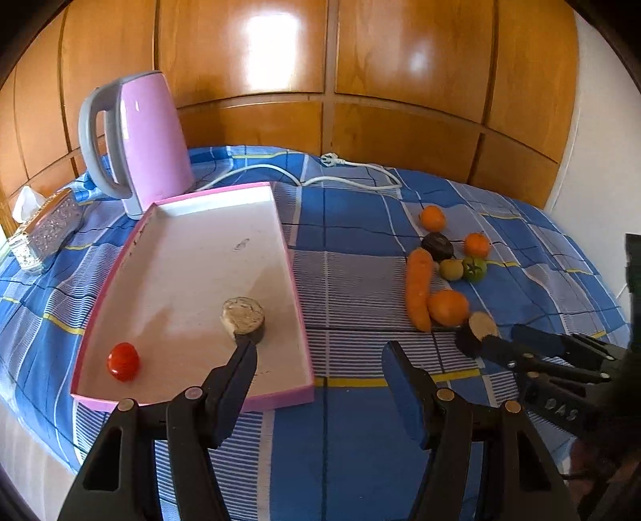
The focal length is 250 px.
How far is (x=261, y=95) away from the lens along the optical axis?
387 millimetres

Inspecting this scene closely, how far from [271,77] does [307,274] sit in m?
0.421

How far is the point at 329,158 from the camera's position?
473mm

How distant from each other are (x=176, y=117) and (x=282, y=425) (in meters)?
0.425

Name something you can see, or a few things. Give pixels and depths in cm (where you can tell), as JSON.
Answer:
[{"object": "pink-rimmed white tray", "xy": [192, 257], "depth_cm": 24.4}, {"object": "red tomato", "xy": [123, 361], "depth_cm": 13.0}, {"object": "pink kettle", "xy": [138, 140], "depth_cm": 23.5}, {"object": "glittery tissue box", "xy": [44, 225]}]

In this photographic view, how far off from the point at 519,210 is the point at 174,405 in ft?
2.239

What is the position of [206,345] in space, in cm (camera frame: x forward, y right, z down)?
(16.9, -8.5, 5.1)

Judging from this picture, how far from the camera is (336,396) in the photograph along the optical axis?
0.491ft

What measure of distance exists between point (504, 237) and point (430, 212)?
0.167 metres

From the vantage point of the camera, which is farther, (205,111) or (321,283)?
(205,111)

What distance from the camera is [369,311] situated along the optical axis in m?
0.206

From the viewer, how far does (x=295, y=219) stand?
1.008 ft

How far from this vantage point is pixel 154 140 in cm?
25.4

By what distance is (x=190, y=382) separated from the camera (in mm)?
146

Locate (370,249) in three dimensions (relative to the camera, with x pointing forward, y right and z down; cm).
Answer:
(27.5, 6.0, -3.4)

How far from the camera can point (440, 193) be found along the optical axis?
0.411 metres

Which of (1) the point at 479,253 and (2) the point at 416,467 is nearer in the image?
(2) the point at 416,467

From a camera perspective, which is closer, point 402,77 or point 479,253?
point 479,253
